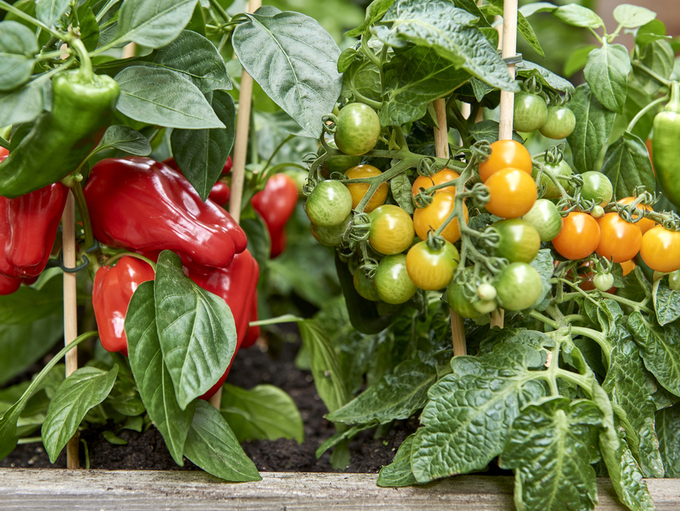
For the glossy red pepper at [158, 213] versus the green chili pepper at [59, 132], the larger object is the glossy red pepper.
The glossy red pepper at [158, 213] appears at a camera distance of 448 millimetres.
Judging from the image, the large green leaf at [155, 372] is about 97 millimetres long.
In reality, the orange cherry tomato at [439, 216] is 29 millimetres wide.
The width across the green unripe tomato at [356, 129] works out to 23 millimetres.
